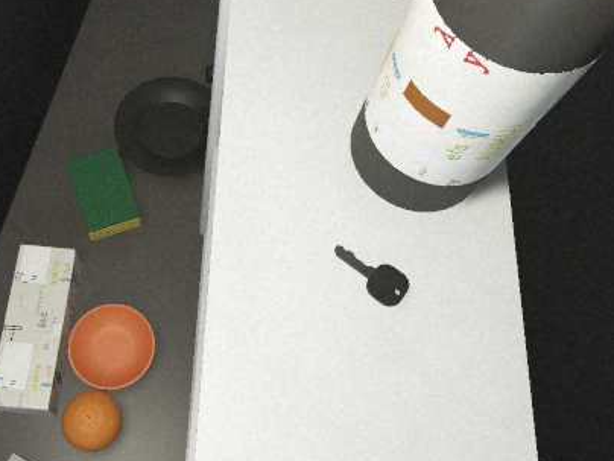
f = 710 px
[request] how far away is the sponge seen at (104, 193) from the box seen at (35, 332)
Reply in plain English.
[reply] Just about 20.2 centimeters.
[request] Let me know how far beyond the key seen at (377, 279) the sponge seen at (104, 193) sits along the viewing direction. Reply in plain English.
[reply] Approximately 49.1 centimeters.
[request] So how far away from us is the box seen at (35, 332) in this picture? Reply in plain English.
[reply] It's roughly 81.5 centimeters from the lens.
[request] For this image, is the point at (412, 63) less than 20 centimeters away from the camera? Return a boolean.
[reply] False
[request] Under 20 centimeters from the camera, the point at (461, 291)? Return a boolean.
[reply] False
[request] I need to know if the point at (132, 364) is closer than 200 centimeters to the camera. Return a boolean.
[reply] True
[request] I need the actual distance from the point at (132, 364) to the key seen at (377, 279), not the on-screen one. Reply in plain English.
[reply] Straight line: 53.8 centimeters.
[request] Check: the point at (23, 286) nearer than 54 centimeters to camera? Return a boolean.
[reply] False
